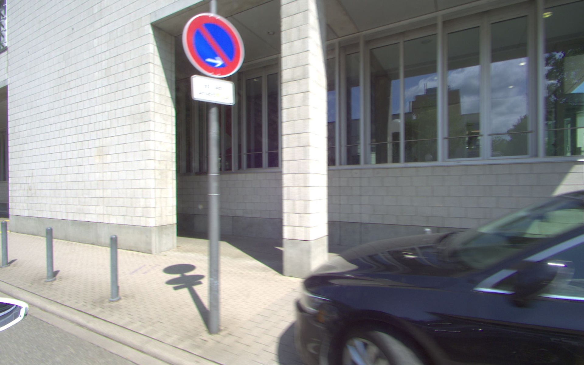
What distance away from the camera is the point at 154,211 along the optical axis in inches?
255

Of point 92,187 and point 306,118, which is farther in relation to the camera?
point 92,187

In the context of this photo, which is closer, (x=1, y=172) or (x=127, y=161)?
(x=127, y=161)

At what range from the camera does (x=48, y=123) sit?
877cm

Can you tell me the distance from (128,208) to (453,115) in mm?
7849

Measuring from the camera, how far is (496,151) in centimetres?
663

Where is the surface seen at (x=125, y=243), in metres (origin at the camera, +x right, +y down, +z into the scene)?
(-3.77, 1.21, 6.74)

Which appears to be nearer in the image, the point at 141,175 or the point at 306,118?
the point at 306,118

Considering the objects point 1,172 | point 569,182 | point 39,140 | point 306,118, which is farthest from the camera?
point 1,172

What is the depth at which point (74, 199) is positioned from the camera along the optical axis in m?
8.06

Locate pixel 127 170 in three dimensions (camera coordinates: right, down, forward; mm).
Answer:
(-3771, -384, 6849)

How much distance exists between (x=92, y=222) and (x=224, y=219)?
332 centimetres

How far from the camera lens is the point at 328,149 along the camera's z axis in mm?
4973

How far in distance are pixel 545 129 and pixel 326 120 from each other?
12.7ft

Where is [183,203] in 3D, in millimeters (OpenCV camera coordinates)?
(-3536, 487, 9706)

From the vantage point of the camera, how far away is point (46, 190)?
29.0ft

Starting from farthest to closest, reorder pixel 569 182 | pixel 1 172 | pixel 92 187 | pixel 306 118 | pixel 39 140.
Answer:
pixel 1 172 > pixel 39 140 > pixel 92 187 > pixel 569 182 > pixel 306 118

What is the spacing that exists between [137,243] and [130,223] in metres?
0.51

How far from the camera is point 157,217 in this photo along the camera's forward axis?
651cm

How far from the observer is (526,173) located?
5.34 m

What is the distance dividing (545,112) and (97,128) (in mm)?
9576

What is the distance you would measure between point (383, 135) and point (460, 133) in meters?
2.81

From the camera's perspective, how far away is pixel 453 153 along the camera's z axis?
697 cm
